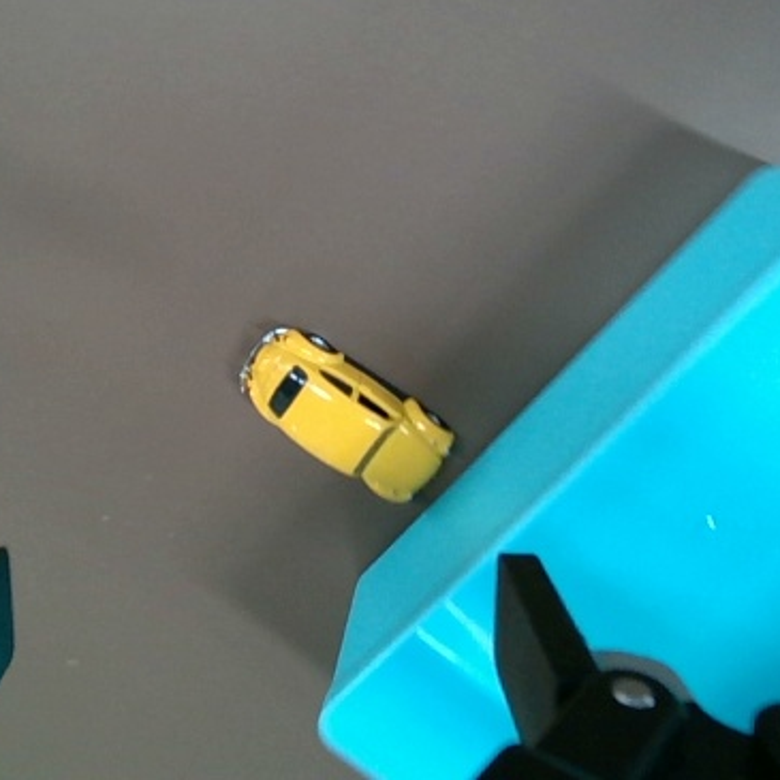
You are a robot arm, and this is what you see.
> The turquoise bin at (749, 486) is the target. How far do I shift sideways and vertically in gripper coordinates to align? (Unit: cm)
Move 23.2 centimeters right and 7.7 centimeters down.
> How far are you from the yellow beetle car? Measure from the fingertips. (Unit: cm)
23.0 centimeters away.
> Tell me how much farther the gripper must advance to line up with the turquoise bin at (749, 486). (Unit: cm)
Still 24.0 centimeters.
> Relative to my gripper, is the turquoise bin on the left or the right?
My answer: right.
